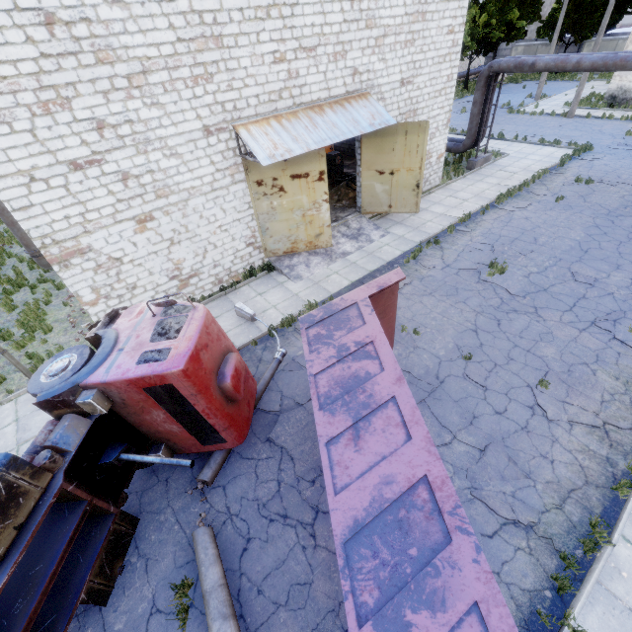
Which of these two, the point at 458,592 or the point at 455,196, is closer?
the point at 458,592

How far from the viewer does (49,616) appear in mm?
4949

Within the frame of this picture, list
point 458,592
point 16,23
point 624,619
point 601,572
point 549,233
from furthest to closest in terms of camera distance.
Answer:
point 549,233
point 16,23
point 601,572
point 624,619
point 458,592

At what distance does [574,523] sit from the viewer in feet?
19.2

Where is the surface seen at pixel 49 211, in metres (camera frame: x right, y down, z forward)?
(-7.03, -2.75, 8.35)

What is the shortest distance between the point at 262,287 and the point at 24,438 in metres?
8.22

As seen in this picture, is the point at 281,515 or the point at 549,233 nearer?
the point at 281,515

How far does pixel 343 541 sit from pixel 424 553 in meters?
0.83

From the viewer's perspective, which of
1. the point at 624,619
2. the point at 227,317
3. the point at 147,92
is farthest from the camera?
the point at 227,317

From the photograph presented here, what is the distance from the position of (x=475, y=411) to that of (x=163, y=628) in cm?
749

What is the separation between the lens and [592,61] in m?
13.6

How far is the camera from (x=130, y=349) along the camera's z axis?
19.8 feet

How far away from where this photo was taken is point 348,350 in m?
5.40

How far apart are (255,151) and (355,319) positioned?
22.8 ft

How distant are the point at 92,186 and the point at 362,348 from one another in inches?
341

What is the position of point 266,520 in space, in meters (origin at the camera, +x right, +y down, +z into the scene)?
(-1.01, 4.14, 6.39)

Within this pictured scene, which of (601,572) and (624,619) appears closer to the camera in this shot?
(624,619)

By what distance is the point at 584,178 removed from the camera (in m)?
17.0

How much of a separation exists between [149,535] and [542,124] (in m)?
35.2

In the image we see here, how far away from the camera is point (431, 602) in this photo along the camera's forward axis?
116 inches

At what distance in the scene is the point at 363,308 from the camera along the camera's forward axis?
20.2ft

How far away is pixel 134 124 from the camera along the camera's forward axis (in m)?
8.59

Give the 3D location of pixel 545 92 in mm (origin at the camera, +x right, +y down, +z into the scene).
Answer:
(25498, -24840, 35094)
